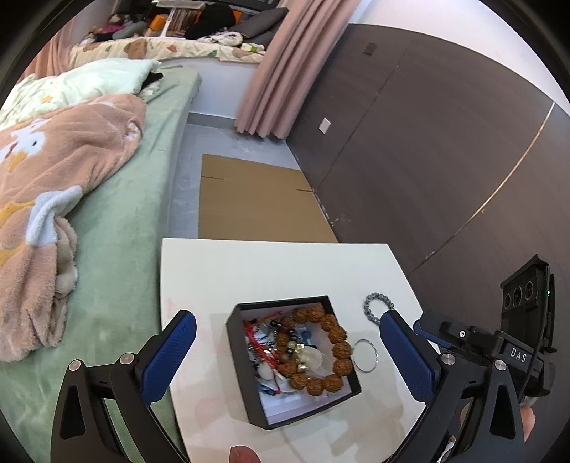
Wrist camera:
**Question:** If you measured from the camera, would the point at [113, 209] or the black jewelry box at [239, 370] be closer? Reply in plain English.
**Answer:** That would be the black jewelry box at [239, 370].

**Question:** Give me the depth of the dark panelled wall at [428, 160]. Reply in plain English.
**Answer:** Estimated at 65.8 cm.

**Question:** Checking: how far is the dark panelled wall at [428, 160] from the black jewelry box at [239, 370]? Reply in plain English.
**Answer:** roughly 87.2 cm

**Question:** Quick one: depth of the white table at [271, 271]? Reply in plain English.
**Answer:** Approximately 29.7 cm.

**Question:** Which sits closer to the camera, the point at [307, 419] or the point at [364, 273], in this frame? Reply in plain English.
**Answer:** Pretty sure it's the point at [307, 419].

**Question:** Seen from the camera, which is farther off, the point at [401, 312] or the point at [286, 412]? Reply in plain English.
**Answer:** The point at [401, 312] sits farther back.

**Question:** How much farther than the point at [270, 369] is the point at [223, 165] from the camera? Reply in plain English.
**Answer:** The gap is 98.1 cm.

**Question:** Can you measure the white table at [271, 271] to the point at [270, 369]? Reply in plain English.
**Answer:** 14.3 cm

